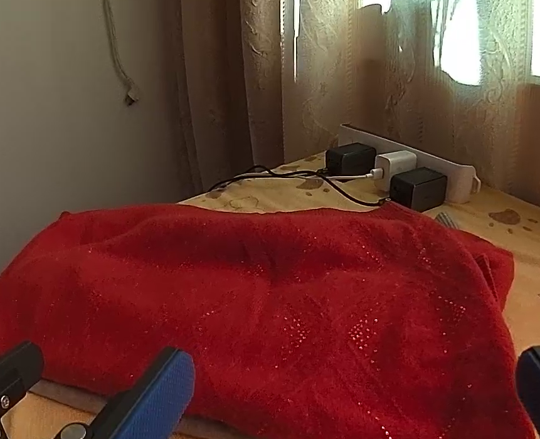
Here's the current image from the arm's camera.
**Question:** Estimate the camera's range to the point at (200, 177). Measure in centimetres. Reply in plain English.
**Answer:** From the lens, the point at (200, 177) is about 106 cm away.

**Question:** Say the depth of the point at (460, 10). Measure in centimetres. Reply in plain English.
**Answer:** The camera sees the point at (460, 10) at a depth of 39 cm.

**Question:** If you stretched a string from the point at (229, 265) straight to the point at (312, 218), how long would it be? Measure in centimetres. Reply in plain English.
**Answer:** The Euclidean distance from the point at (229, 265) to the point at (312, 218) measures 8 cm.

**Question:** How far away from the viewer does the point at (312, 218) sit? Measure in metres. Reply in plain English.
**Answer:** The camera sees the point at (312, 218) at a depth of 0.34 m.

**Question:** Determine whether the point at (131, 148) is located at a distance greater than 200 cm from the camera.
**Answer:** No.

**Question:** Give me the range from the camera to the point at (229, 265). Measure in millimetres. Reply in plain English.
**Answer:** The distance between the lens and the point at (229, 265) is 319 mm.

